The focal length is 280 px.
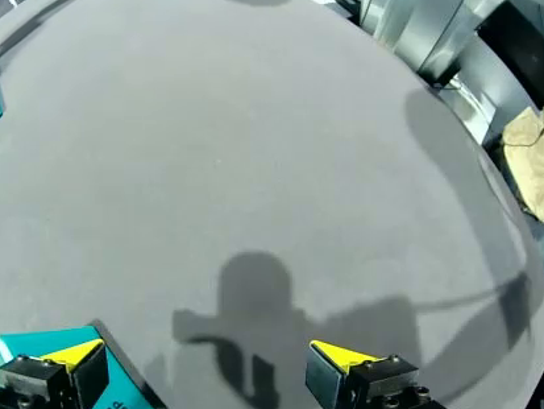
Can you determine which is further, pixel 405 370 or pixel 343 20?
pixel 343 20

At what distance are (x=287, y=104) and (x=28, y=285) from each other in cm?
39.2

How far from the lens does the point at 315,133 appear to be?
1.099 feet

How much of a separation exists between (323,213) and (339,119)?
13.4 centimetres

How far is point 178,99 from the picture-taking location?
1.076ft

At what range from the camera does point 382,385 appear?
64 mm

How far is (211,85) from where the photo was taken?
1.122 feet

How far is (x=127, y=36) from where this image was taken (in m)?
0.369

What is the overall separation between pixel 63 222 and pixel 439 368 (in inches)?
19.44

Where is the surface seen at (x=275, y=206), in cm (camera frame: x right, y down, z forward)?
(0.4, 0.2, 29.6)

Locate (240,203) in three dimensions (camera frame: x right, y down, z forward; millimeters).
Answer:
(-33, -1, 291)

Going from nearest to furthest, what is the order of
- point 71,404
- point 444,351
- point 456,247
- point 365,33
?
point 71,404 < point 444,351 < point 456,247 < point 365,33

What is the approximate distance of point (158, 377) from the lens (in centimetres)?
21.8

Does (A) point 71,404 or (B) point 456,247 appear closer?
(A) point 71,404

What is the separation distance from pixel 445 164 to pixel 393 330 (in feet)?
0.824

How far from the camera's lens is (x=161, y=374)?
0.220 meters

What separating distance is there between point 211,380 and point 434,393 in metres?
0.282

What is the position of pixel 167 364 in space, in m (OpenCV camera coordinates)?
(-0.098, 0.155, 0.225)

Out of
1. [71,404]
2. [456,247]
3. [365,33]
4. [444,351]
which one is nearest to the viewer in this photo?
[71,404]

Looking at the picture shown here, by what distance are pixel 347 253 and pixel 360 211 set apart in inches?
2.05

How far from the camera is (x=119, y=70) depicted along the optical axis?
33.9cm

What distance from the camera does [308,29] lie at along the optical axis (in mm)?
415

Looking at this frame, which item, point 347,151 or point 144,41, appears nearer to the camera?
point 347,151
